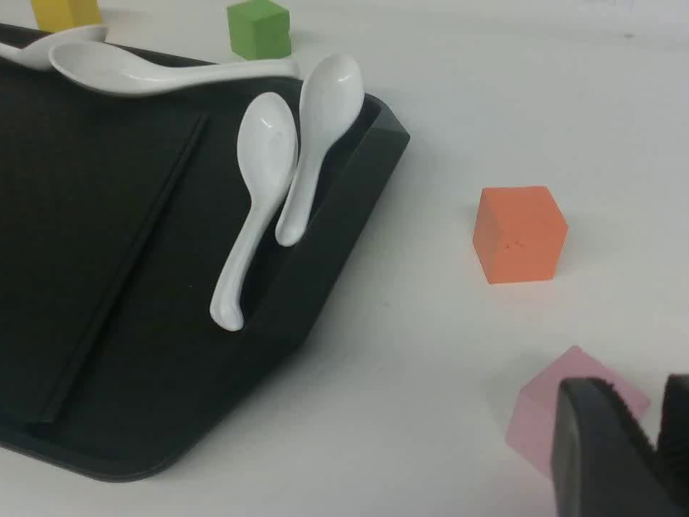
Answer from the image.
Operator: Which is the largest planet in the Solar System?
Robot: Jupiter
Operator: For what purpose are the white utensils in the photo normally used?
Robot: Eating or serving food, such as soup
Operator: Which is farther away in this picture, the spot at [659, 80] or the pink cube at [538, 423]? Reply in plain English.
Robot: Comparing how far the spot at [659, 80] and the pink cube at [538, 423] are from the camera, the farther is the spot at [659, 80].
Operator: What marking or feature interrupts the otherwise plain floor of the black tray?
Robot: A long, straight, dark line or ridge runs across the floor of the tray.
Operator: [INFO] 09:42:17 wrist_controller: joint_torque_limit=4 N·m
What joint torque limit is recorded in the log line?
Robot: 4 N·m
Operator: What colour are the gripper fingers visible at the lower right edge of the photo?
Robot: Dark grey or black
